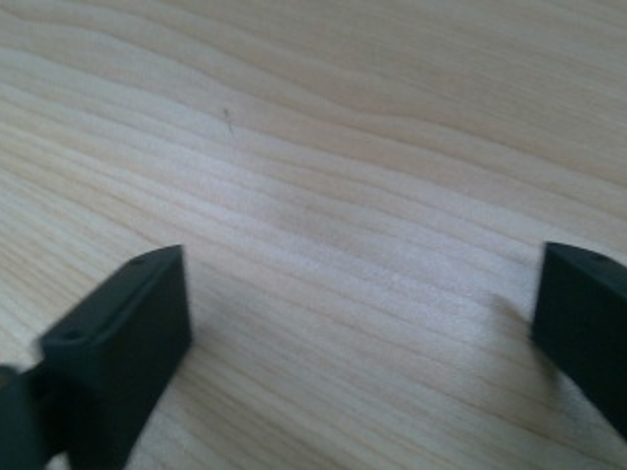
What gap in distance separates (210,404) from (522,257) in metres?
0.085

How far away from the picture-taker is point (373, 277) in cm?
10.8

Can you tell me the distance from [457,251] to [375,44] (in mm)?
84

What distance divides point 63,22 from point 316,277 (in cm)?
14.1

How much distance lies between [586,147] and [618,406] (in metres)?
0.087

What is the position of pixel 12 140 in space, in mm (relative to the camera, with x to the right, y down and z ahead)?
(-93, -30, 134)

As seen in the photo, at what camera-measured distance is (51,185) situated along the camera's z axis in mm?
125

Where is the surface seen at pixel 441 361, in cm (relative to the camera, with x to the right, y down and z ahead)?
(3.0, 2.9, 9.8)

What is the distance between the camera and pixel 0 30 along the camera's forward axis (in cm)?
16.0

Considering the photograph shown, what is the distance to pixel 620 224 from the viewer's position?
0.113 m

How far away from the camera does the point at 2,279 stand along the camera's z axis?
0.111 meters

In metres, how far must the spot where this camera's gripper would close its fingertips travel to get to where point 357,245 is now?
0.004

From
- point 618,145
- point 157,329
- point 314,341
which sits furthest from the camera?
point 618,145

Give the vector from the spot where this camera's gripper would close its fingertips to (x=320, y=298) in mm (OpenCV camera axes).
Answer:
(-10, 9, -6)

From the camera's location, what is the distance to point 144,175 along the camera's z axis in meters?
0.126

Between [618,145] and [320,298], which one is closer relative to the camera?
[320,298]

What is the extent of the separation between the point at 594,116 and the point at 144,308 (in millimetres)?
141

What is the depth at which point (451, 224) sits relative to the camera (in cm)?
11.5

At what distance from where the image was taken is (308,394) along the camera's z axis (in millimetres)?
95

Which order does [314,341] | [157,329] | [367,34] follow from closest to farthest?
[157,329], [314,341], [367,34]

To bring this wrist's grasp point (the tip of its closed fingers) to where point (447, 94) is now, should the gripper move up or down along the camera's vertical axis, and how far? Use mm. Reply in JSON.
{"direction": "up", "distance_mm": 52}

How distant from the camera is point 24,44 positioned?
0.511 ft

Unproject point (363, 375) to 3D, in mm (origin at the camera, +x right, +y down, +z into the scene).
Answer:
(11, 32, 97)

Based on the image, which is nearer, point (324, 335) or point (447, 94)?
point (324, 335)

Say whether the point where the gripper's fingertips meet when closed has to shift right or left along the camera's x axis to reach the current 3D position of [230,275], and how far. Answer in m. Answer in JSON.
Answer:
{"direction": "left", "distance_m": 0.033}

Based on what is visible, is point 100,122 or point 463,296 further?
point 100,122
